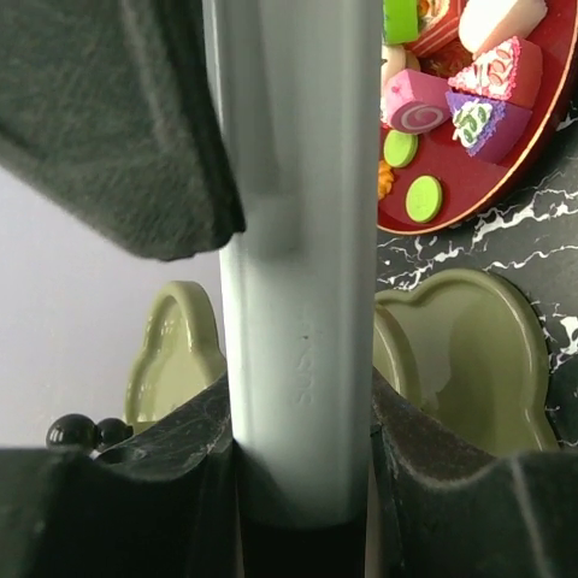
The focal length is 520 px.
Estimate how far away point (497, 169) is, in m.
0.438
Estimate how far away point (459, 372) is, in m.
0.461
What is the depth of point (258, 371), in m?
0.073
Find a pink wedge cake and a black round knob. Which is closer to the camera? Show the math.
Pink wedge cake: at (500, 77), depth: about 39.4 cm
Black round knob: at (71, 430), depth: about 31.0 cm
Compare the depths: 31.0 < 39.4
Closer: black round knob
